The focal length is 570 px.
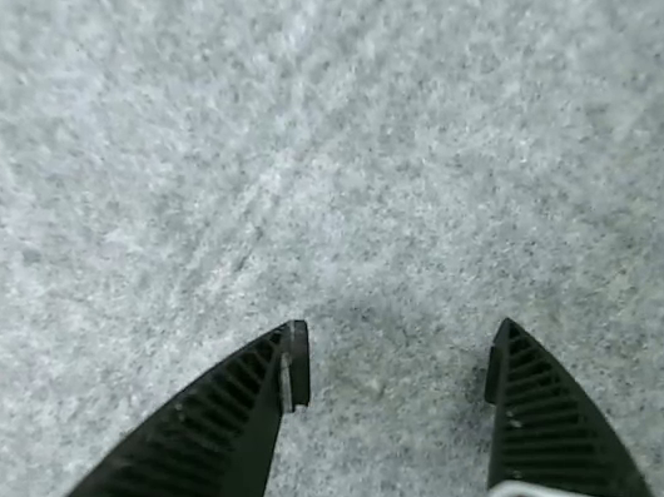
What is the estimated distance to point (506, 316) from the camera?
5.60 inches

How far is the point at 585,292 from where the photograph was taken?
0.466 ft

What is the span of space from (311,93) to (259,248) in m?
0.039

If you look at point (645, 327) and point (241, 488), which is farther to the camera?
point (645, 327)

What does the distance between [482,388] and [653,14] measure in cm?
9.7

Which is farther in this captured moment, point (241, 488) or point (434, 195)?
point (434, 195)

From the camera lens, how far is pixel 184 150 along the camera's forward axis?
0.133 metres

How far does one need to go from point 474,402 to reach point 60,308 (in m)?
0.105

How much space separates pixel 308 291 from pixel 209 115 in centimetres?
4.8

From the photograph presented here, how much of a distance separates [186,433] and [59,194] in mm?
72

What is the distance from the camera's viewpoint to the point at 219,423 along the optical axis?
9.8 centimetres

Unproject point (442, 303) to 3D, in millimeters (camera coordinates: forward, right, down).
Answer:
(141, 27, 14)

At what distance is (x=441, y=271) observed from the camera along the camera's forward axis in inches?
5.49

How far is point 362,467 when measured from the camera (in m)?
0.147

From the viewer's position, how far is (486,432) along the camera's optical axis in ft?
0.480

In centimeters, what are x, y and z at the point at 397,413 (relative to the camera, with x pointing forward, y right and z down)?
(14.5, 1.7, 4.2)

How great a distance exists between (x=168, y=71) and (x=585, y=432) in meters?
0.112

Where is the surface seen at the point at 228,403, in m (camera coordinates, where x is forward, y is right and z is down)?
(0.102, -0.019, 0.028)

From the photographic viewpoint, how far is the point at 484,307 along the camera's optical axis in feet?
0.464

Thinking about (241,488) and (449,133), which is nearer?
(241,488)

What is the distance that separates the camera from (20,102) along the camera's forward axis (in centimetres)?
13.1
